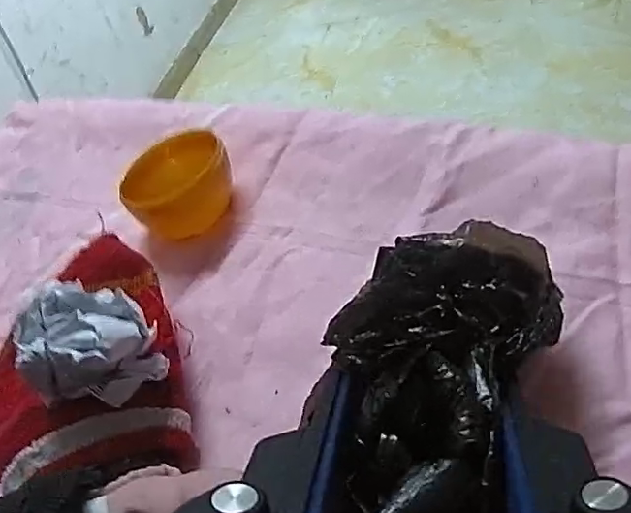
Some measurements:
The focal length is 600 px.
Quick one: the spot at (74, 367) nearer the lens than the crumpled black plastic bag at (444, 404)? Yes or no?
no

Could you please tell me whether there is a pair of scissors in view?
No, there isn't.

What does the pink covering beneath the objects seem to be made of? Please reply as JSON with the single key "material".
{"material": "fabric"}

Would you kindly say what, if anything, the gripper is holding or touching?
A crumpled black plastic bag

